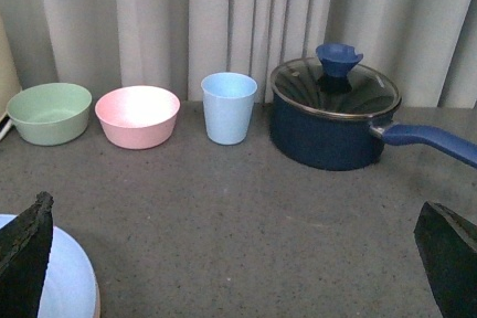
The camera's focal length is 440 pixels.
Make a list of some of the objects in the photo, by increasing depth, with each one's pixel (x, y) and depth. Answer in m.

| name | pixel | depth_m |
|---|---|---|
| light blue cup | [229, 96] | 0.634 |
| pink bowl | [130, 117] | 0.659 |
| green bowl | [52, 114] | 0.673 |

